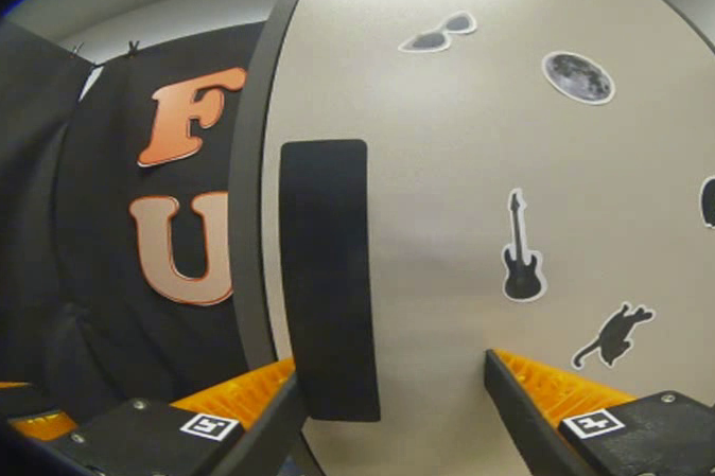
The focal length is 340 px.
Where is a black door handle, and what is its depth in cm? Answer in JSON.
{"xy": [324, 278], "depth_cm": 12.0}
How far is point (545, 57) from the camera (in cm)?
17.4
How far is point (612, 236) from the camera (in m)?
0.163
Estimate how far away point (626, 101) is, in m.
0.174
